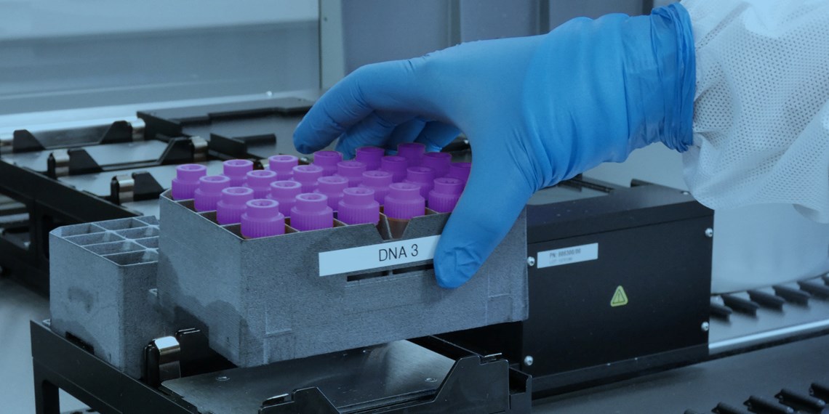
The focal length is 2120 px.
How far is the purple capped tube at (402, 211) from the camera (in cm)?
82.0
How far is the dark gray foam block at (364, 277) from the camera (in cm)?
80.6
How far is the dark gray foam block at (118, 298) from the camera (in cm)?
85.9
